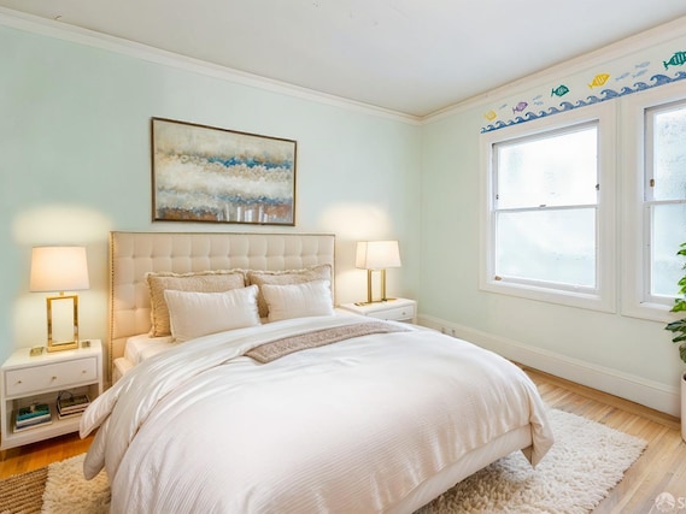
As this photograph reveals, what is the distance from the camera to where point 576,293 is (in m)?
3.09

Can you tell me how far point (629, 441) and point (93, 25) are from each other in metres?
4.39

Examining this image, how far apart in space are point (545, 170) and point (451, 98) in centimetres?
121

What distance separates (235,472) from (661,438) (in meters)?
2.62

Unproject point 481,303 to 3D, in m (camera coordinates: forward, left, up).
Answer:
(3.84, -1.46, -0.49)

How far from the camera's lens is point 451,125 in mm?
4079

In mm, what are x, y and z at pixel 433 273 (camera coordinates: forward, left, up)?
(4395, -1091, -201)

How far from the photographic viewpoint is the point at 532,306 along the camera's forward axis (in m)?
3.39

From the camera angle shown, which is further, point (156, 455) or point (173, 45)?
point (173, 45)

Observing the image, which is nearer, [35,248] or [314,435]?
[314,435]

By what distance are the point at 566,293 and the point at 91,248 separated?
3778 mm

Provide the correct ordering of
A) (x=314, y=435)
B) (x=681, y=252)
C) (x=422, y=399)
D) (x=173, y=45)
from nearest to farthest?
(x=314, y=435)
(x=422, y=399)
(x=681, y=252)
(x=173, y=45)

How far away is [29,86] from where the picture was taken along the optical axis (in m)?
2.47

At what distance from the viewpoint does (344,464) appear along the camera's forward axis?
1223mm

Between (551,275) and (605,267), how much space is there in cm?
52

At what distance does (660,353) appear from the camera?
258 cm

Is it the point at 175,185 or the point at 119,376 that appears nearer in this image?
the point at 119,376

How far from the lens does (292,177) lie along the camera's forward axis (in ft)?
11.5

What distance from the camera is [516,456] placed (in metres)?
2.10

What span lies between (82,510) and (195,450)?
3.35ft

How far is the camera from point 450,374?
67.8 inches

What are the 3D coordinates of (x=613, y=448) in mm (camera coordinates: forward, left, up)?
(2139, -1597, -1132)

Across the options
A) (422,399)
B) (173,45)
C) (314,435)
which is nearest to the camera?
(314,435)
